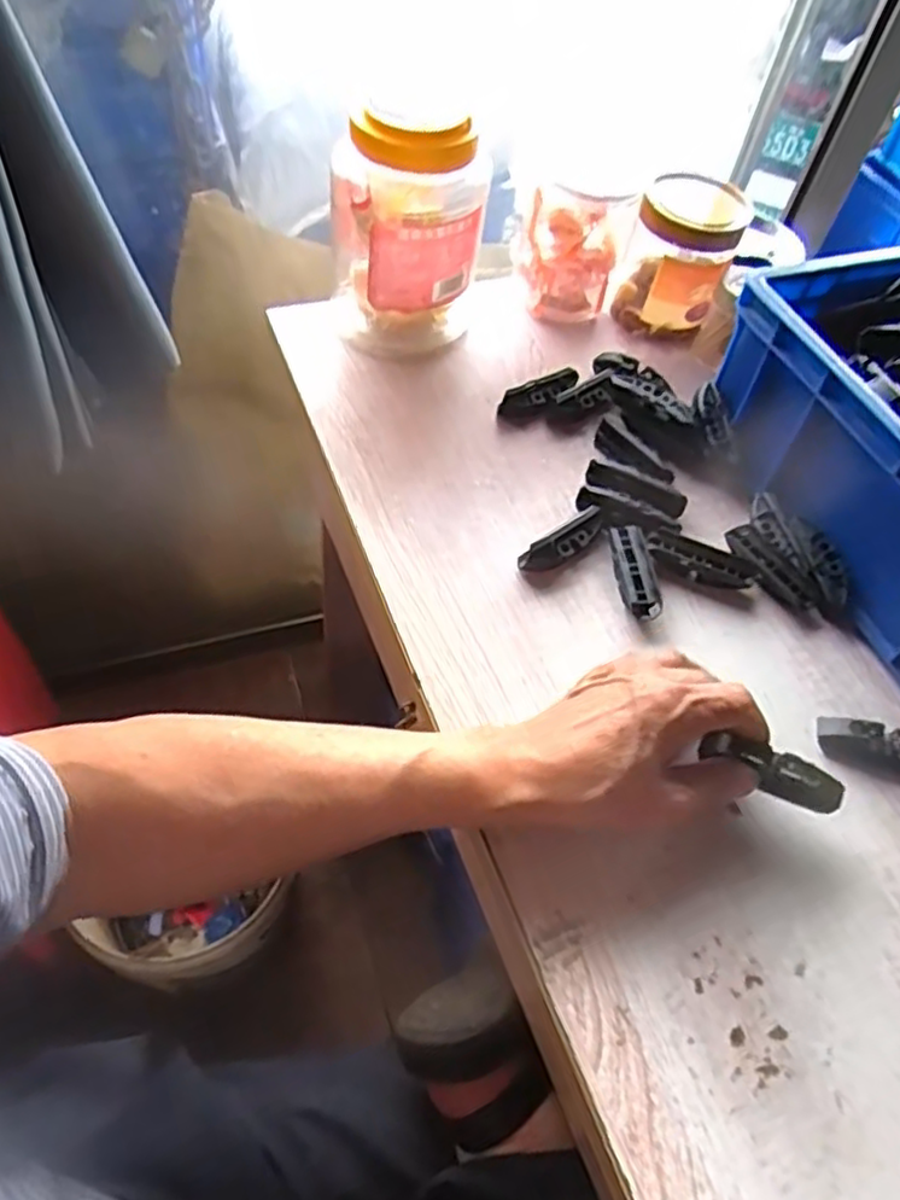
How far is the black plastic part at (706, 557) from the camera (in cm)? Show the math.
Opposite edges: (646, 542), (753, 583)
Real span ≈ 7.6 cm
Span in the image = sqrt((753 - 646)^2 + (583 - 542)^2) = 115 px
Focal length ≈ 780 px
Depth = focal length * real span / span in the image = 780 * 7.6 / 115 = 51.5 cm
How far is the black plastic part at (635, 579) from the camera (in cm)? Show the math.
Opposite edges: (623, 526), (647, 622)
Real span ≈ 6.3 cm
Span in the image = sqrt((647 - 623)^2 + (622 - 526)^2) = 99 px
Depth = focal length * real span / span in the image = 780 * 6.3 / 99 = 49.6 cm
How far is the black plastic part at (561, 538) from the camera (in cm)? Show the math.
Opposite edges: (520, 571), (603, 517)
Real span ≈ 6.5 cm
Span in the image = sqrt((603 - 520)^2 + (571 - 517)^2) = 99 px
Depth = focal length * real span / span in the image = 780 * 6.5 / 99 = 51.2 cm
